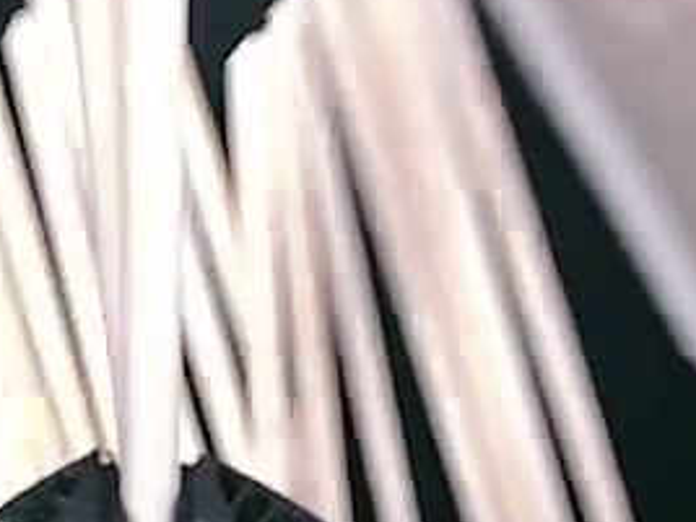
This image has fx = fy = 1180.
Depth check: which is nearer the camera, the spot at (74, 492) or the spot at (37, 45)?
spot at (74, 492)
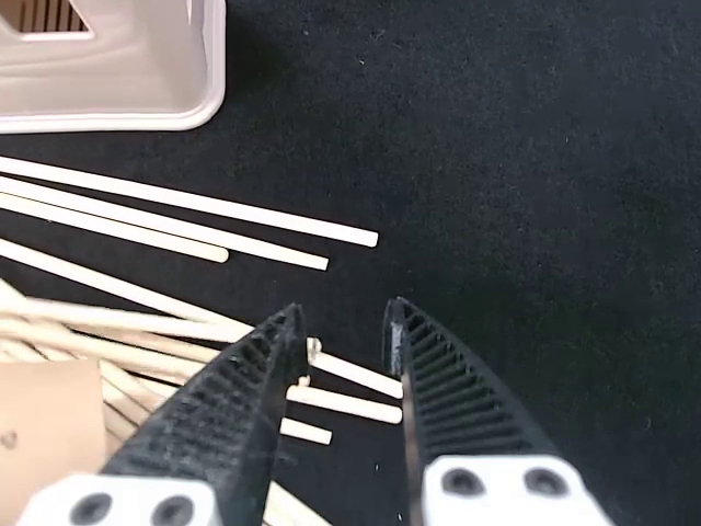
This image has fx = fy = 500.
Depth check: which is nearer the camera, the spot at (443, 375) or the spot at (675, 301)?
spot at (443, 375)
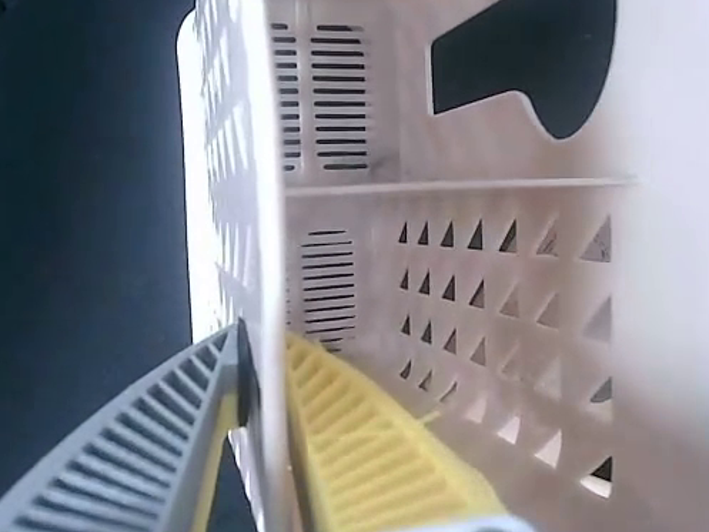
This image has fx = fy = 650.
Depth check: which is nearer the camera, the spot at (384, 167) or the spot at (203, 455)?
spot at (203, 455)
